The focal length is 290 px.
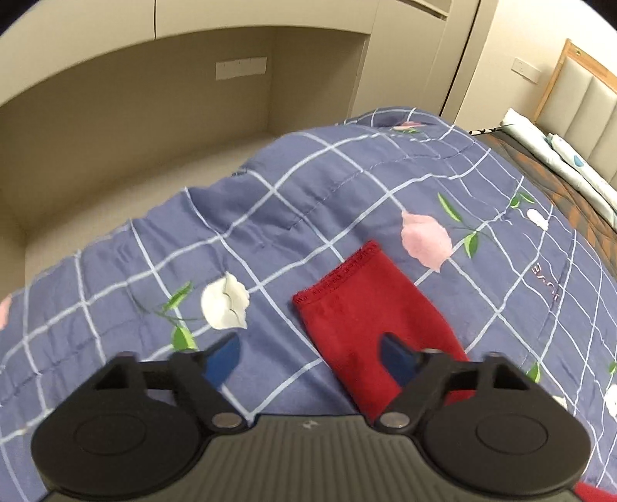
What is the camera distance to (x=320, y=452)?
50mm

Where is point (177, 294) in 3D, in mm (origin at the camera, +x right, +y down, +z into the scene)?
(-96, 19, 191)

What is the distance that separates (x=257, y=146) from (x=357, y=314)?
1250 millimetres

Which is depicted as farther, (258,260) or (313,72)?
(313,72)

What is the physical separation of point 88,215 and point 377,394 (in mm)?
1219

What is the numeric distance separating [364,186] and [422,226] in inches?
2.26

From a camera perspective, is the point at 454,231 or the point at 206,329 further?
the point at 454,231

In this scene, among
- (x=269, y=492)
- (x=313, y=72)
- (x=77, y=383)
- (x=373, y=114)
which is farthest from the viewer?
(x=313, y=72)

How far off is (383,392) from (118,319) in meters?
0.19

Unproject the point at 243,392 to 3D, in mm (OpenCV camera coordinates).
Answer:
(-41, 76, 161)

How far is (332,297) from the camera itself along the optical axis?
20.2 cm

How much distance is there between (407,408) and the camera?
0.210 ft

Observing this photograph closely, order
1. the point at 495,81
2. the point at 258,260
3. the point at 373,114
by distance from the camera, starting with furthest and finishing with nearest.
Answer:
the point at 495,81 > the point at 373,114 > the point at 258,260

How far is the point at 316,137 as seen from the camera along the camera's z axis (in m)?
0.24

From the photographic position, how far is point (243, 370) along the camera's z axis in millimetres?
169

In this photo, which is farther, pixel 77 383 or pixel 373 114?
pixel 373 114

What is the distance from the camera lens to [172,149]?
108.4cm

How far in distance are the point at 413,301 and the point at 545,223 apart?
286 mm

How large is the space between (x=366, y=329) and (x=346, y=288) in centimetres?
3.4

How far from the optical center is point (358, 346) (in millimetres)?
184

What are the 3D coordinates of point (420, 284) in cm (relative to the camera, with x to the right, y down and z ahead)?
(8.5, 1.2, 21.2)

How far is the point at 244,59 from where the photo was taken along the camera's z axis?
0.97 metres

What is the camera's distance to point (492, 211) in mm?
271
